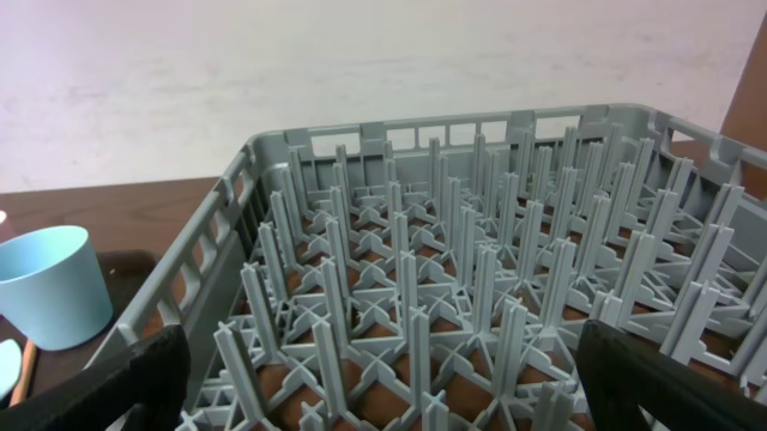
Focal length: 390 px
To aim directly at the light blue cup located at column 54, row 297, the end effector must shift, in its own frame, down.
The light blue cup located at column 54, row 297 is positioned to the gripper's left.
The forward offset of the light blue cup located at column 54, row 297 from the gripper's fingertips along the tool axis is 16.8 centimeters.
